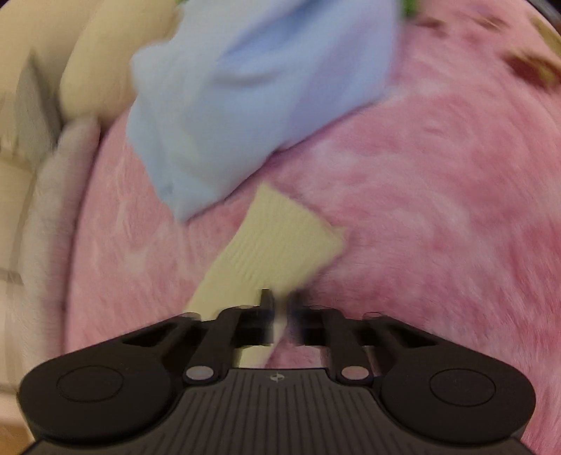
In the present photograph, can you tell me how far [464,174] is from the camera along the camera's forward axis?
10.6cm

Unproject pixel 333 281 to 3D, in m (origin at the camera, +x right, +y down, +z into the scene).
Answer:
(0.029, 0.024, 0.141)

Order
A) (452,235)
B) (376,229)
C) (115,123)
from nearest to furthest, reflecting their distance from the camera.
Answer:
1. (452,235)
2. (376,229)
3. (115,123)

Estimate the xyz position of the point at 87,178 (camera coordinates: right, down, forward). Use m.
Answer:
(-0.537, -0.165, 0.572)

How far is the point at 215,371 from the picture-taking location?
58 mm

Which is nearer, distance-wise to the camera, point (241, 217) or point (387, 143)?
point (387, 143)

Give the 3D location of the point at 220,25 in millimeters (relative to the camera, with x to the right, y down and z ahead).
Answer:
(-36, -128, 116)

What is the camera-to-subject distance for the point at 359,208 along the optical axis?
141 millimetres

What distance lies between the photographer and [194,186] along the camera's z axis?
21.1 cm

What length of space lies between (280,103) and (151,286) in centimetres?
23.4

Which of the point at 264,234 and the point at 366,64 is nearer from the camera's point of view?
the point at 366,64

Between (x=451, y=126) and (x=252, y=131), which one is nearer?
(x=451, y=126)

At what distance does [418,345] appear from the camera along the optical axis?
0.227 ft

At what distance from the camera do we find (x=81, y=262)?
1.643ft

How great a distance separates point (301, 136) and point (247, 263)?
9.2 centimetres

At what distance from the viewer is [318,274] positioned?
14.7 centimetres

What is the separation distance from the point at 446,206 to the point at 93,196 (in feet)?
2.329

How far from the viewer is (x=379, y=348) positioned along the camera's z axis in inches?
2.78

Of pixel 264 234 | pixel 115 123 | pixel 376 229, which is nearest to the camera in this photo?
pixel 376 229

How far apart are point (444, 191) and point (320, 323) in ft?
0.293

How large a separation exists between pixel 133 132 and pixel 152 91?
94mm

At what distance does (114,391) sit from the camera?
44 mm

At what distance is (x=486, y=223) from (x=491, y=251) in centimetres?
1.4
